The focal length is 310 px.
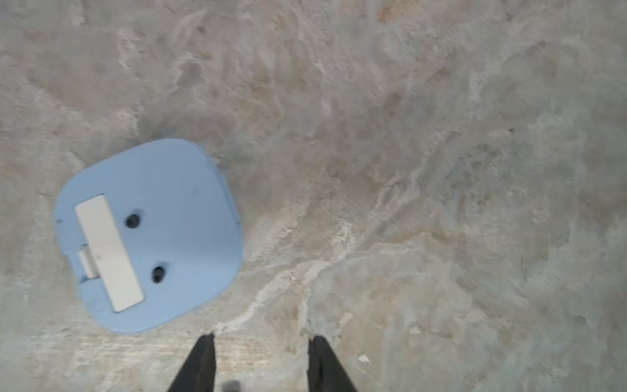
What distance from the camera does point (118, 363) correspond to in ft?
0.608

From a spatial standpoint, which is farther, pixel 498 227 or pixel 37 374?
pixel 498 227

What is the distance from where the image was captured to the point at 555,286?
283 mm

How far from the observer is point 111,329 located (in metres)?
0.152

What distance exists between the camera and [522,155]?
0.272 m

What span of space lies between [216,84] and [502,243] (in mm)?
247

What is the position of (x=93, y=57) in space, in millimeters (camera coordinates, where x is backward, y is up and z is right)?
(-176, 85, -144)

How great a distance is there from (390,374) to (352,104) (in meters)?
0.187

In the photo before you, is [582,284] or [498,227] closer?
[498,227]

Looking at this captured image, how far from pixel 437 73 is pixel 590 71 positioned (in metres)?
0.140

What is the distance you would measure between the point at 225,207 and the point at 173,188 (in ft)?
0.100

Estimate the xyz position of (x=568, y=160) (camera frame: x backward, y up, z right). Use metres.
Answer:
(-0.284, 0.029, 0.204)

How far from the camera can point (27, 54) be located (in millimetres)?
165

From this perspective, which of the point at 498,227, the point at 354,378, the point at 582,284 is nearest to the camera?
the point at 354,378

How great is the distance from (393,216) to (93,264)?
19.8 centimetres

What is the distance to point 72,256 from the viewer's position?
0.148m

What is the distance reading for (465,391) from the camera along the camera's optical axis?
0.859 feet

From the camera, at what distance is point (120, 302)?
0.152 m

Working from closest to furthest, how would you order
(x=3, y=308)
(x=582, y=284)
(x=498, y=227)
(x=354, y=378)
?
(x=3, y=308) → (x=354, y=378) → (x=498, y=227) → (x=582, y=284)

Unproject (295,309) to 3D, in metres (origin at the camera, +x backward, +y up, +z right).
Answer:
(-0.219, -0.074, -0.015)

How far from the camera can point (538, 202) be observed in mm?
277

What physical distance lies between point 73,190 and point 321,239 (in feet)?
0.513

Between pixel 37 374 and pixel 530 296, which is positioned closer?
pixel 37 374
